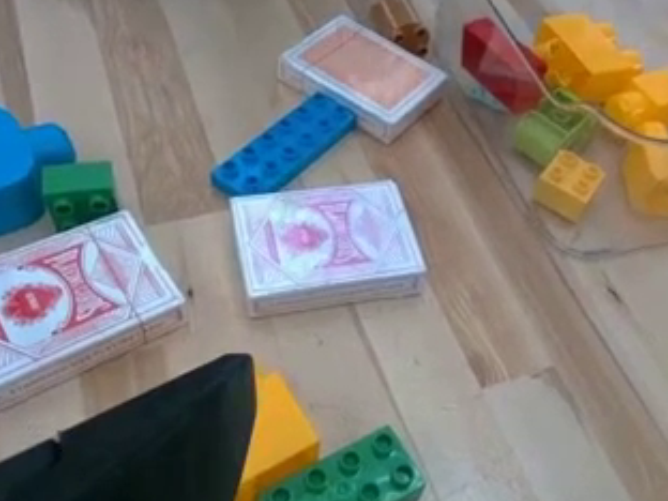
- Depth estimate for the surface at (538, 161), please.
- 407 mm
- What's the range from the camera to the surface at (536, 371)?
- 351 mm
- So how far away from us is the surface at (521, 354) in this picture?
- 356 mm
- I want to know how far the surface at (41, 238) is from the camera.
- 382 mm
- Is the surface at (544, 302) less than 930 mm from the camera?
- Yes
- Find the distance between the surface at (296, 195) and the camera.
- 388 mm
- Estimate the camera's range to the surface at (178, 213).
- 399 mm
